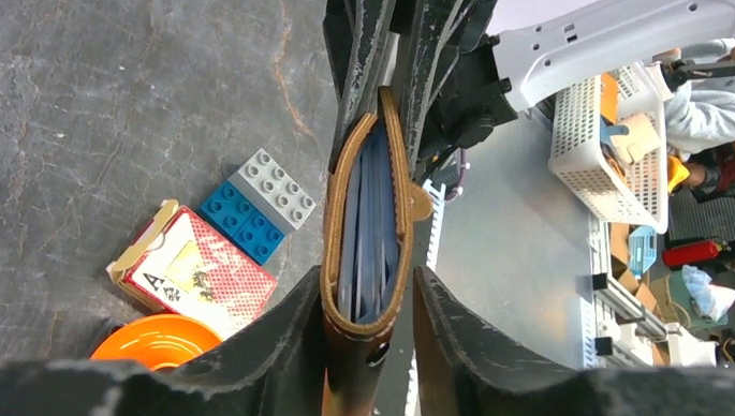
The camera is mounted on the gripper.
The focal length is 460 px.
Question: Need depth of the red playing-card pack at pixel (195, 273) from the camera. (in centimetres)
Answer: 31.8 centimetres

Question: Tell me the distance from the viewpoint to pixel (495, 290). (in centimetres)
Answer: 58.1 centimetres

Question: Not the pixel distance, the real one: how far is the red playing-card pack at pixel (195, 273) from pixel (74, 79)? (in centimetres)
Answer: 15.8 centimetres

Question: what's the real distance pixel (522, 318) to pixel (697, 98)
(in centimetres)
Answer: 126.2 centimetres

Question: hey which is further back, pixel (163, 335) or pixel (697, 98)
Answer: Pixel (697, 98)

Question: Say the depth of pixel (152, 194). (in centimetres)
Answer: 33.6 centimetres

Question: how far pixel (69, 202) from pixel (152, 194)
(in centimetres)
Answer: 5.3 centimetres

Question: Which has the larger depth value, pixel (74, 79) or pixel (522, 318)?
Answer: Pixel (522, 318)

